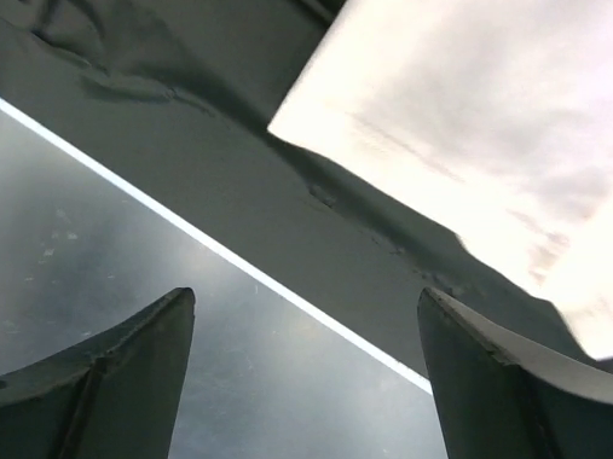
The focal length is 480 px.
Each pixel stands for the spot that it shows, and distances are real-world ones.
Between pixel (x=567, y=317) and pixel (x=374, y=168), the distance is 122 mm.
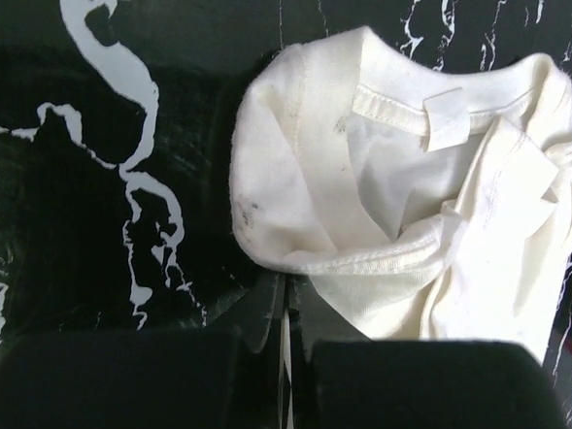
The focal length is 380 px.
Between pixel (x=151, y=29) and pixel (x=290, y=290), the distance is 87 mm.
